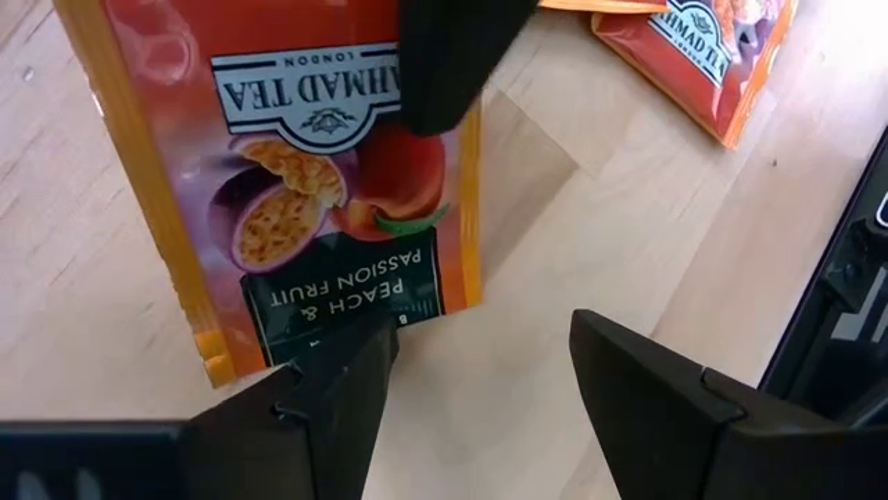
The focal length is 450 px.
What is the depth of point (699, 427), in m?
0.062
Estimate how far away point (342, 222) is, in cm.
9.2
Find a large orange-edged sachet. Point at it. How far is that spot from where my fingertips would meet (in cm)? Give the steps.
Where the fingertips would meet: at (489, 332), depth ≈ 11.0 cm
Large orange-edged sachet: at (310, 206), depth ≈ 8.9 cm
Forward = object depth − fingertip depth = 8.9 − 11.0 = -2.1 cm
Right of the fingertips ≈ -3.7 cm
Down from the fingertips ≈ -2.8 cm
Straight-line distance = √(forward² + right² + down²) = √((-2.1)² + (-3.7)² + (-2.8)²) = 5.1 cm
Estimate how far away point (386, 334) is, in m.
0.097
